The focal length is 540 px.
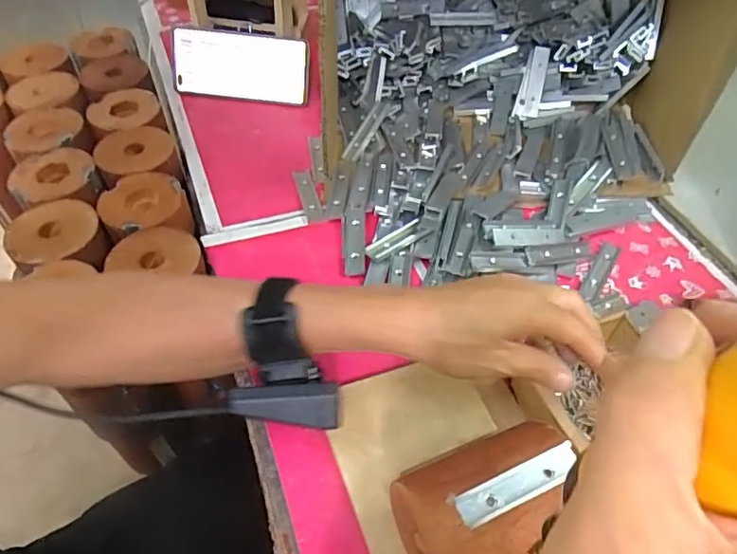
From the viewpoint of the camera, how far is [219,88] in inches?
26.25

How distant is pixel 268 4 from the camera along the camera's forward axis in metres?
0.67

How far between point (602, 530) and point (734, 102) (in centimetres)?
78.1

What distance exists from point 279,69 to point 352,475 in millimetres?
490

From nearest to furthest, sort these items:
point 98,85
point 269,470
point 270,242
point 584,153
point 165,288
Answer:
point 165,288, point 269,470, point 270,242, point 584,153, point 98,85

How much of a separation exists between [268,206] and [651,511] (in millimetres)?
480

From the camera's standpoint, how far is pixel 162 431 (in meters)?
0.59

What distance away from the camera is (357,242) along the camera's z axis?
508 mm

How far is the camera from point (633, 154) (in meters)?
0.59

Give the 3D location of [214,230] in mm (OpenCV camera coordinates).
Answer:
(-151, -45, 527)

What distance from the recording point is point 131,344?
0.32 meters

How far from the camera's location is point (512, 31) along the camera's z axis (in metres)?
0.65

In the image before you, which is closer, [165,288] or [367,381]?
[165,288]

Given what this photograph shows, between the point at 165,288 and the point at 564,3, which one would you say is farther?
the point at 564,3

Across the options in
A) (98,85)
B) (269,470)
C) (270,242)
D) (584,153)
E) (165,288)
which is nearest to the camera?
(165,288)

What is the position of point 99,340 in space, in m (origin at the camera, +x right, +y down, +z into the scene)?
(-0.156, 0.037, 0.313)

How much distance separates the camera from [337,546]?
346 millimetres

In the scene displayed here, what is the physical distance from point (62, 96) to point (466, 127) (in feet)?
1.58

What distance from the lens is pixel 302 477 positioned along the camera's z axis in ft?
1.22

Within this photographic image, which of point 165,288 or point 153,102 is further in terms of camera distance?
point 153,102

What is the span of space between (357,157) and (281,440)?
0.33m

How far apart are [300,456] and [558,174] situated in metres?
0.39

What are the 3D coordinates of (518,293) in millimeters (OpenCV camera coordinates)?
(89, 10, 320)
